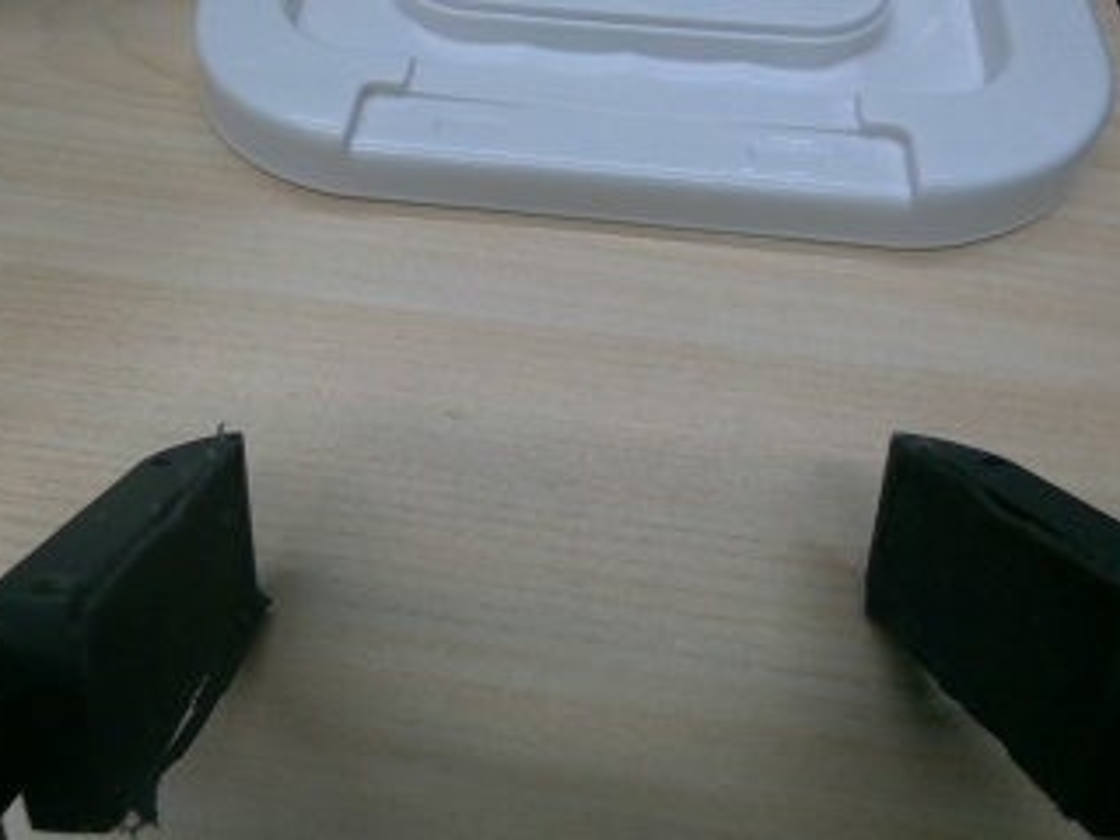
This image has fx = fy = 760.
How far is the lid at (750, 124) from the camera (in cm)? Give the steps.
Physical size ≈ 15.1 cm
Edges: (215, 124), (1100, 124)
Size in pixels = 1100 − 215 = 885 px
Depth = focal length × physical size ÷ size in pixels = 760 × 15.1 ÷ 885 = 13.0 cm
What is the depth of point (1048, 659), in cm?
6.5
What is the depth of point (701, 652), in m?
0.096
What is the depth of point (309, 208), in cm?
13.4
